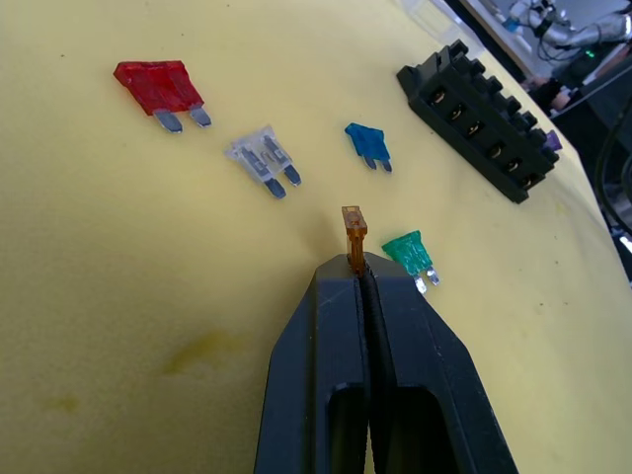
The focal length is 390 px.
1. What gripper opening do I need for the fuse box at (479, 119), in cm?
Approximately 4.0 centimeters
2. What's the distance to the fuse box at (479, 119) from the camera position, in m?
Approximately 0.225 meters
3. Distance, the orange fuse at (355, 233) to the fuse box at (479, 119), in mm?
Approximately 161 millimeters
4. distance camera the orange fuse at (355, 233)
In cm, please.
Approximately 10.5 centimeters
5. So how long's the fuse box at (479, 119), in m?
Approximately 0.103 meters
